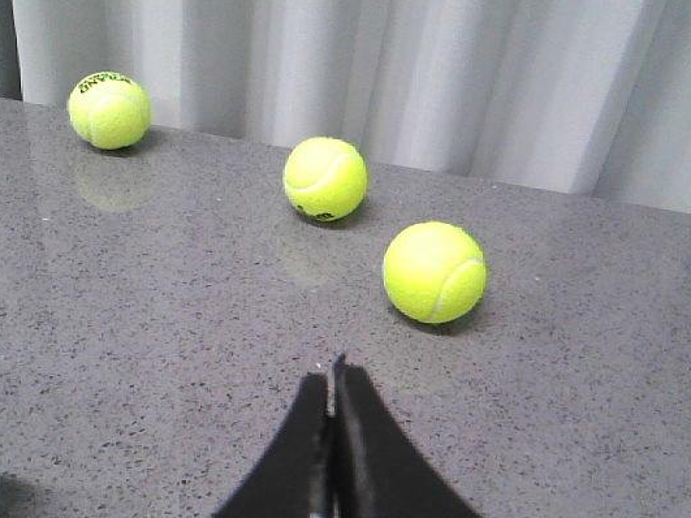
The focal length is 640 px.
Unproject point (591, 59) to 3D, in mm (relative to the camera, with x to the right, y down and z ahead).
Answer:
(223, -182, 591)

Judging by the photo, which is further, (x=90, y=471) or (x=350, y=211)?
(x=350, y=211)

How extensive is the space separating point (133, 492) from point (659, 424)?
295 millimetres

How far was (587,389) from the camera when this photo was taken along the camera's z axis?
40.2cm

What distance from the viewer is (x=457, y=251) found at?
405 millimetres

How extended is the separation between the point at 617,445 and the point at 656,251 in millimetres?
256

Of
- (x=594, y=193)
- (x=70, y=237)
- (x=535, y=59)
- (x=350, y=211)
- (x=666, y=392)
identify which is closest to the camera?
(x=666, y=392)

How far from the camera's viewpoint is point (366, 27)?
600 millimetres

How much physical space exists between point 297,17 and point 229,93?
109 millimetres

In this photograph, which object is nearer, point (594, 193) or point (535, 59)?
point (535, 59)

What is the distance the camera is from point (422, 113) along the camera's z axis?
625 millimetres

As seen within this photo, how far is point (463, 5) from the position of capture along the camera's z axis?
564 millimetres

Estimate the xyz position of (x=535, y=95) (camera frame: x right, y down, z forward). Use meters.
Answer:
(0.185, -0.159, 0.630)

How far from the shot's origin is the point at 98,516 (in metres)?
0.28

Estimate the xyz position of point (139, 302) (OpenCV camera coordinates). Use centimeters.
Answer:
(-13.0, 2.8, 40.4)

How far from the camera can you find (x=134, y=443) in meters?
0.32

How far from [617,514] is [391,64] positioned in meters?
0.44

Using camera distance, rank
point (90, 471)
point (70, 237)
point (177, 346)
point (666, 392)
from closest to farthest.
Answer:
point (90, 471) < point (177, 346) < point (666, 392) < point (70, 237)

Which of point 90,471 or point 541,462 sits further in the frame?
point 541,462

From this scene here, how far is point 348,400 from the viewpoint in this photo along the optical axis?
100mm

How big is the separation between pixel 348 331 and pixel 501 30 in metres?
0.35

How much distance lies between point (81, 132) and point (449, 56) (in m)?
0.34

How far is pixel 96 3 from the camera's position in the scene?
61.1 cm
